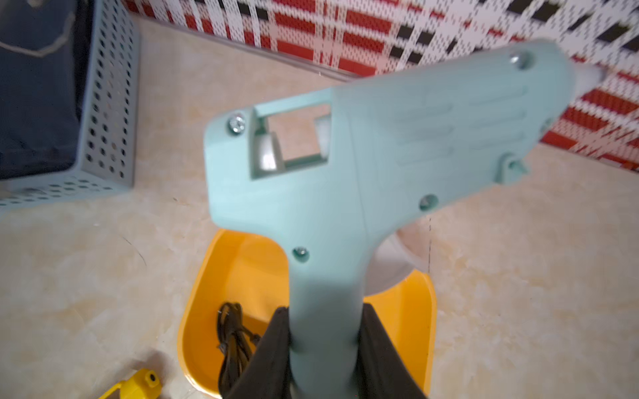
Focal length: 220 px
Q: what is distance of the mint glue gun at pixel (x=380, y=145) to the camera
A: 64 mm
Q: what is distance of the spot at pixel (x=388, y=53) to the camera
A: 360 mm
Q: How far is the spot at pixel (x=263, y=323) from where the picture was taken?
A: 281 mm
